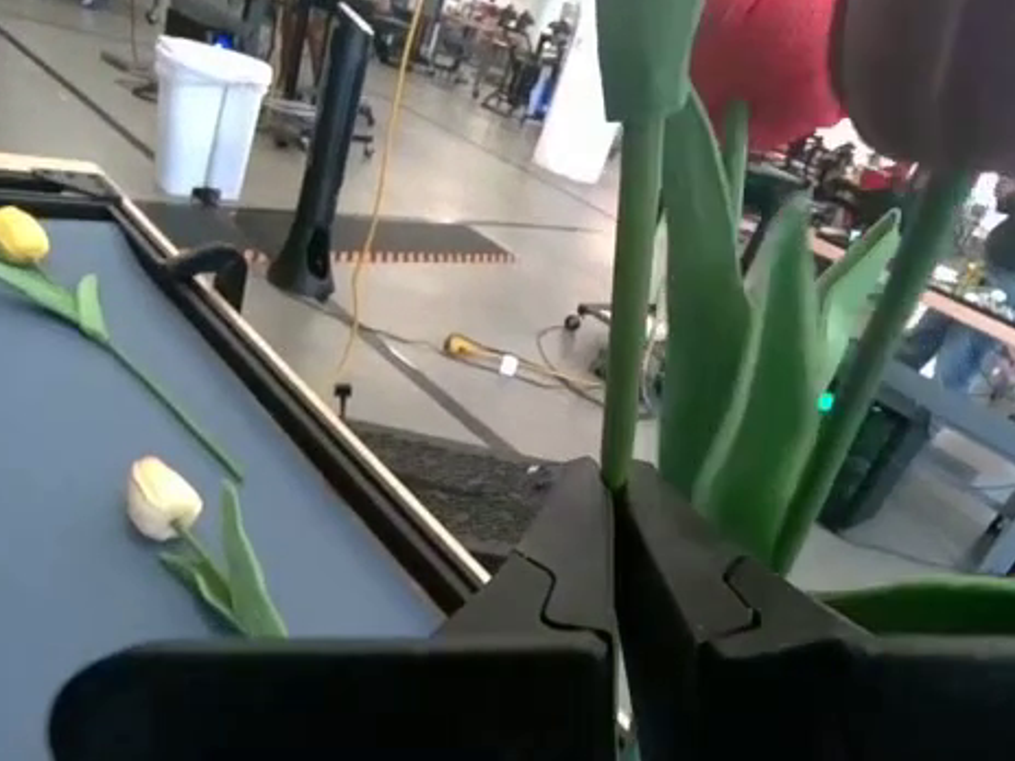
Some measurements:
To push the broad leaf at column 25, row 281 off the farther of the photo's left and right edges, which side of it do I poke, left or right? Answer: Left
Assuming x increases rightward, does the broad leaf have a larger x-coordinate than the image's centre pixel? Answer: No
